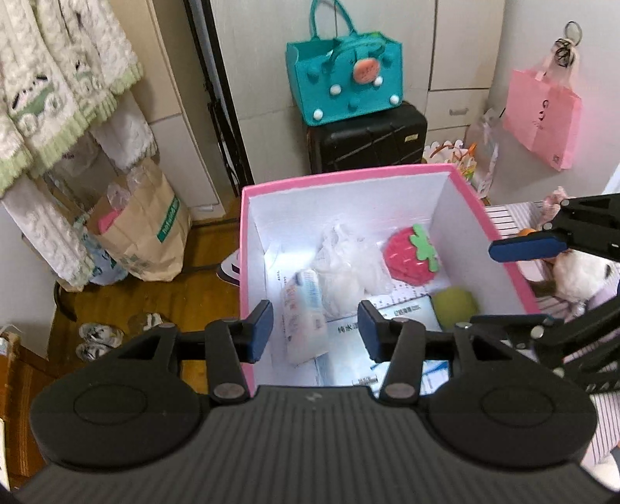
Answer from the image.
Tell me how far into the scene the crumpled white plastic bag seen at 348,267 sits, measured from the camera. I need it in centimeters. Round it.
The crumpled white plastic bag seen at 348,267 sits about 27 centimeters away.
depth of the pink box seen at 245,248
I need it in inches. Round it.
Looks like 9 inches.
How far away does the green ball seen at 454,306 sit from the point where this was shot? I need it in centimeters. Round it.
I'd say 25 centimeters.
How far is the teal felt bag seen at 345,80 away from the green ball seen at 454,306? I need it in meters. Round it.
About 0.61 meters apart.
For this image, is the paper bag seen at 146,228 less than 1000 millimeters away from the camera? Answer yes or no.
yes
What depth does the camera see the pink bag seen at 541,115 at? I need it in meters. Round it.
About 0.65 meters from the camera.
